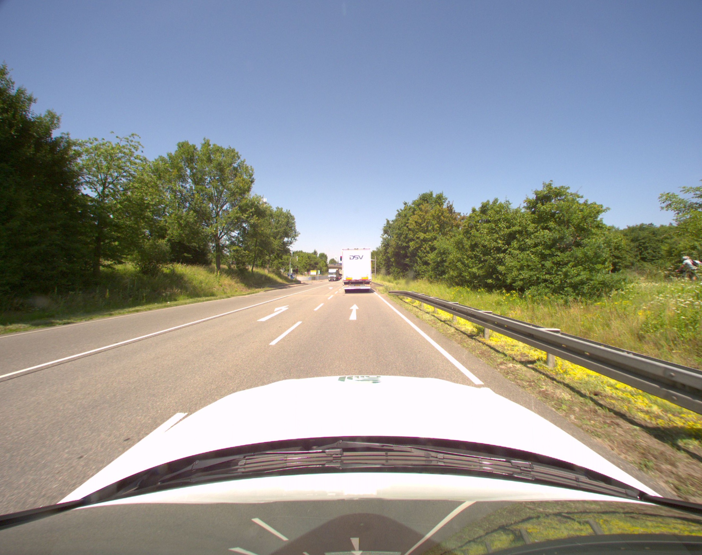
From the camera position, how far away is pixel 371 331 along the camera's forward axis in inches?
283

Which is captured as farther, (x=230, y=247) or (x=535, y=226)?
(x=230, y=247)

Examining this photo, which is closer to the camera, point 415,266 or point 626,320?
point 626,320

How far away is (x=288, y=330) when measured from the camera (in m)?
7.48

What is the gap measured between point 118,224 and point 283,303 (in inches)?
391

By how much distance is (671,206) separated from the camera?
12.8 meters

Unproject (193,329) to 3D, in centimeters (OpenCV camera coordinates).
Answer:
(-478, 156, 772)

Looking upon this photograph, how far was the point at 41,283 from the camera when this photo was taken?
11.9 metres

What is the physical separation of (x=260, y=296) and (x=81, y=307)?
1034 centimetres

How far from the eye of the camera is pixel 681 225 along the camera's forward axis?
36.5ft

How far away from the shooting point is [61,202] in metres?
12.2

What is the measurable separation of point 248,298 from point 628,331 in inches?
768

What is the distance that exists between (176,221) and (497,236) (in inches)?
1138

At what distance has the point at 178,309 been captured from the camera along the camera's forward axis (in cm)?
1273

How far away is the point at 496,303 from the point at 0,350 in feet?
44.9

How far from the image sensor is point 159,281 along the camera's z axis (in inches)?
746

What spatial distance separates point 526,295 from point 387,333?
6.03 m

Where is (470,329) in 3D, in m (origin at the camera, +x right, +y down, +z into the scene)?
(3.00, 1.39, 6.85)

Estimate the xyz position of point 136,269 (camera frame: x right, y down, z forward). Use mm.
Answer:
(-16430, -488, 19710)

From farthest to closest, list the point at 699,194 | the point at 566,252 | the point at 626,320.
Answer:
the point at 699,194 > the point at 566,252 > the point at 626,320

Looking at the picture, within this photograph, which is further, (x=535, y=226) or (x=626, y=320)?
(x=535, y=226)

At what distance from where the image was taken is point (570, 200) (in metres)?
9.17

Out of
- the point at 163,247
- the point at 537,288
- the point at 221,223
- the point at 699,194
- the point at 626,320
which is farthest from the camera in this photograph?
the point at 221,223
